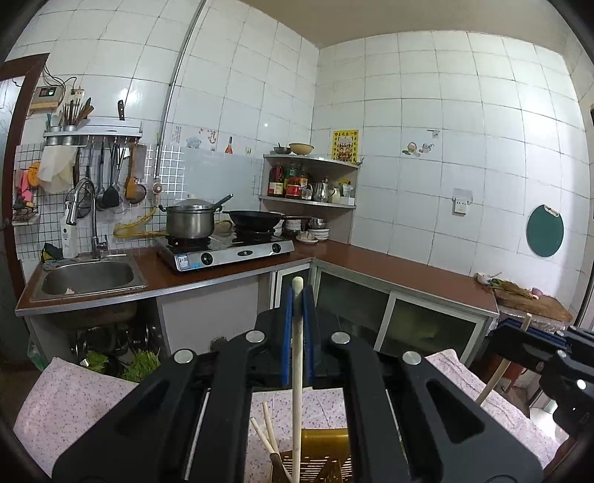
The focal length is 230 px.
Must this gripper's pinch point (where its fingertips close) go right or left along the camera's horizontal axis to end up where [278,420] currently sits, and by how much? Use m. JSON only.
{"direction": "left", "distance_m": 0.032}

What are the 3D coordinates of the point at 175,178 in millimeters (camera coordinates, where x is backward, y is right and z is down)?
(-1196, -720, -349)

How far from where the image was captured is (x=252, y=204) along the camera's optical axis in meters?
1.710

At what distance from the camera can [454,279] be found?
1136 mm

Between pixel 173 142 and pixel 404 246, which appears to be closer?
pixel 173 142

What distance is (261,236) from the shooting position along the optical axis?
1.286 meters

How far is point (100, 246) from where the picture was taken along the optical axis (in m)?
0.815

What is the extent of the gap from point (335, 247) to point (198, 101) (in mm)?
1415

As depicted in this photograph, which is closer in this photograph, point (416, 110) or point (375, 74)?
point (416, 110)

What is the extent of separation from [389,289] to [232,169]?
1.249 m

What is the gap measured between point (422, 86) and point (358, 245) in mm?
1416

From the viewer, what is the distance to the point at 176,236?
0.962 metres

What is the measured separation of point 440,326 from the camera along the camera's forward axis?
3.024ft

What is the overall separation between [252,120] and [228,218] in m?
0.751

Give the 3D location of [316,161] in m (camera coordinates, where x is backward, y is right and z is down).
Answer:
(-1.618, 0.145, -0.559)

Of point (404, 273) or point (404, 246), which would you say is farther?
point (404, 246)

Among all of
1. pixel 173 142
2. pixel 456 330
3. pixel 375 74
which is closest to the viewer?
pixel 456 330

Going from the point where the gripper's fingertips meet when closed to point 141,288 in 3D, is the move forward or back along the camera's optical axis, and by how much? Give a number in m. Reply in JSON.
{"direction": "forward", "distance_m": 0.543}

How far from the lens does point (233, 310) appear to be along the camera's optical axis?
1.092 metres

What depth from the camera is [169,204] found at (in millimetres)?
1211

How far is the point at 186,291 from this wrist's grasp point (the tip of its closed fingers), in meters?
0.872

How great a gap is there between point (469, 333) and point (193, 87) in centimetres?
205.2

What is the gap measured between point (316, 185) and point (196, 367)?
169.8 cm

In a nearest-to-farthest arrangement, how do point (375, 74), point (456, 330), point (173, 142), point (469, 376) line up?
point (469, 376) < point (456, 330) < point (173, 142) < point (375, 74)

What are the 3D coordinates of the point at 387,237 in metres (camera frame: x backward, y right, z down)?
(-1.635, 0.686, -0.003)

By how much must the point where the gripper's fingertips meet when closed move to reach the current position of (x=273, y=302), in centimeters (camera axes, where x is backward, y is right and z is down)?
(-108.1, -12.8, 31.8)

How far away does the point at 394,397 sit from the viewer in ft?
0.187
